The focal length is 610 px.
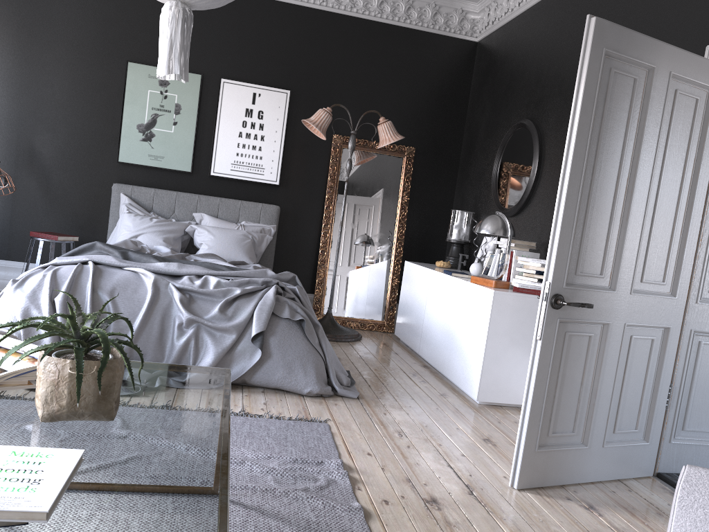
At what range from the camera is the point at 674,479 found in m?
3.57

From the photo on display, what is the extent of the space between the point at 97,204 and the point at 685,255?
5680 millimetres

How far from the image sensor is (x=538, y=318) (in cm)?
308

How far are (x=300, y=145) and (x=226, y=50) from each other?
50.4 inches

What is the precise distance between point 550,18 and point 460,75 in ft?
5.87

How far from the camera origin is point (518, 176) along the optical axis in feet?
18.8

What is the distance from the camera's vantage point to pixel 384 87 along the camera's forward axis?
710cm

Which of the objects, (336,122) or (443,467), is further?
(336,122)

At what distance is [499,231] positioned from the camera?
4724 mm

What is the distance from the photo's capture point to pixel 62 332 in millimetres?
1757

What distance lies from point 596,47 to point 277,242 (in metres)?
4.66

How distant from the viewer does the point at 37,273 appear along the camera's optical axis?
4.34 m

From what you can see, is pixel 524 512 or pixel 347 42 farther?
pixel 347 42

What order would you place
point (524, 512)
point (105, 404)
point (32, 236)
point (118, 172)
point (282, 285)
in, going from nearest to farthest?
point (105, 404) → point (524, 512) → point (282, 285) → point (32, 236) → point (118, 172)

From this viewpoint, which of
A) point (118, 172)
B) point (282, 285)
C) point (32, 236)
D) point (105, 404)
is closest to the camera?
point (105, 404)

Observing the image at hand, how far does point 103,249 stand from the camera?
476 cm

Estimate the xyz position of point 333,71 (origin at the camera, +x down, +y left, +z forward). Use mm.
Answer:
(-2352, 240, 6969)

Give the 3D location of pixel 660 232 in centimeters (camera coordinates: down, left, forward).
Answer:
(-25, -168, 337)

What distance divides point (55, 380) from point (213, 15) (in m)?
5.89

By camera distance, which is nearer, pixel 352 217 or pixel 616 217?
pixel 616 217

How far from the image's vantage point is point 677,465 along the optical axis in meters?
3.68

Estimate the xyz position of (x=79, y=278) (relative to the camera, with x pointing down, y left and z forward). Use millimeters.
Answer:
(4, 1895, 4228)

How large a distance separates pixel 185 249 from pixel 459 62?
3838 millimetres
